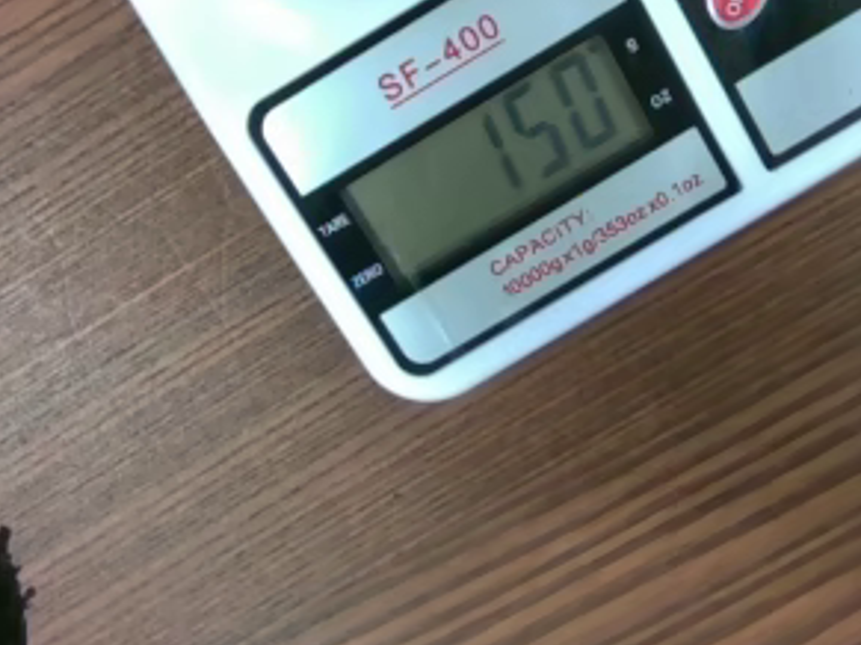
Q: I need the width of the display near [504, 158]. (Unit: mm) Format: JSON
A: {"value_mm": 21}
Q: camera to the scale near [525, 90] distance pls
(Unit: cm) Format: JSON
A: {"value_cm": 16.3}
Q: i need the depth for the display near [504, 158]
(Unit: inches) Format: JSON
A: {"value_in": 6.5}
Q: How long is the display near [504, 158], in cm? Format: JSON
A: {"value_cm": 5.1}
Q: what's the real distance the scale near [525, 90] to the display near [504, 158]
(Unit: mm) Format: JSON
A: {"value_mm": 12}
